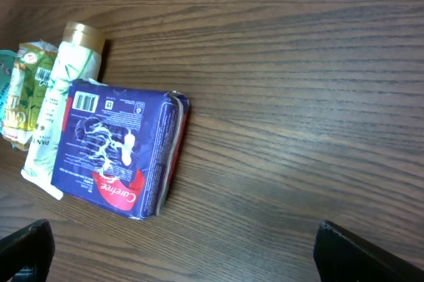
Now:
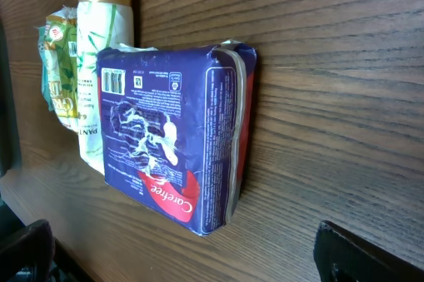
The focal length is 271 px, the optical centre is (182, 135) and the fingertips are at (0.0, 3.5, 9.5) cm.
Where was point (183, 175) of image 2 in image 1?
[133, 173]
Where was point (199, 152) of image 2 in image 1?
[148, 155]
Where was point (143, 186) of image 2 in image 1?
[94, 185]
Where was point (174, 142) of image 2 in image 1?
[131, 147]
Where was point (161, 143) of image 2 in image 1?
[121, 147]
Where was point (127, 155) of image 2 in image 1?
[85, 159]
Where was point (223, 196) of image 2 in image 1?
[158, 191]
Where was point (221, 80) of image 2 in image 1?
[170, 111]
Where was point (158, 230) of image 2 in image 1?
[82, 242]
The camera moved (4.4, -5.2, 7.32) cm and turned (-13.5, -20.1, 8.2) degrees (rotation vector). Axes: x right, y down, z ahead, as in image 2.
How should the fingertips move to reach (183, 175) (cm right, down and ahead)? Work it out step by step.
Match in image 1: (133, 173)
Lens distortion: small
Corrected for the turn = (133, 173) rotated by (13.5, 20.1, -8.2) degrees = (230, 108)
Parallax in y = 108 - 175 = -67 px
Pixels from centre = 108 - 135 = -27 px
Depth = (focal length × move down - pixels from centre × move ahead) / parallax = (271 × (-5.2) - (-27) × 7.32) / (-67) = (-1409.2 - (-197.64)) / (-67) = -1211.56 / (-67) = 18.1 cm
Right of the camera = (x - centre x) × depth / focal length = (183 - 182) × 18.1 / 271 = 0.1 cm
Down from the camera = (y - centre y) × depth / focal length = (175 - 135) × 18.1 / 271 = 2.7 cm
From the fingertips = (right, down, depth) - fingertips = (0.1, 2.7, 18.1) - (0.0, 3.5, 9.5) = (0.1, -0.8, 8.6) cm
Would the fingertips close on that exact spot? no
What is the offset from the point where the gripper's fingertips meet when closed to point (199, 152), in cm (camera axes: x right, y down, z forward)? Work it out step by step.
Match in image 1: (148, 155)
Lens distortion: small
Corrected for the turn = (148, 155) rotated by (13.5, 20.1, -8.2) degrees = (243, 88)
Parallax in y = 88 - 152 = -64 px
Pixels from centre = 88 - 135 = -47 px
Depth = (focal length × move down - pixels from centre × move ahead) / parallax = (271 × (-5.2) - (-47) × 7.32) / (-64) = (-1409.2 - (-344.04)) / (-64) = -1065.16 / (-64) = 16.6 cm
Right of the camera = (x - centre x) × depth / focal length = (199 - 182) × 16.6 / 271 = 1.0 cm
Down from the camera = (y - centre y) × depth / focal length = (152 - 135) × 16.6 / 271 = 1.0 cm
From the fingertips = (right, down, depth) - fingertips = (1.0, 1.0, 16.6) - (0.0, 3.5, 9.5) = (1.0, -2.5, 7.1) cm
Would the fingertips close on that exact spot? no
